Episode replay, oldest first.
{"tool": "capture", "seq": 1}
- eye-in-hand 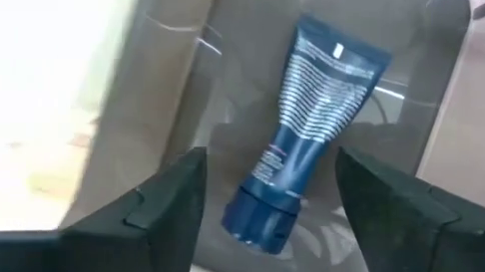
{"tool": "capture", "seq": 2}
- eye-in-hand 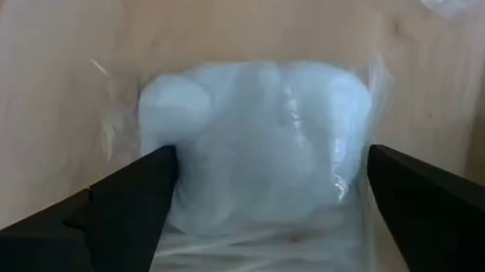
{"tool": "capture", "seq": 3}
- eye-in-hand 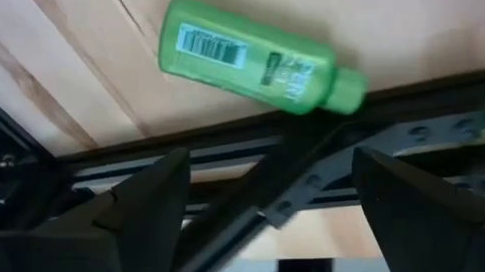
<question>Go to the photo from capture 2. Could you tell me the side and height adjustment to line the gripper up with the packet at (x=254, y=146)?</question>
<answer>8 millimetres left and 9 millimetres up, then it's aligned.</answer>
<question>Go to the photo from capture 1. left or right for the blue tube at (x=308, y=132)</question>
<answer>Right.</answer>
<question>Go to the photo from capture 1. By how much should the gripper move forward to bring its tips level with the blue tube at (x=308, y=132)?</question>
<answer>That'd be 37 millimetres.</answer>
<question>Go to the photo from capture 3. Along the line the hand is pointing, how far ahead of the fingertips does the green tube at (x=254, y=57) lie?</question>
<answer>52 millimetres.</answer>
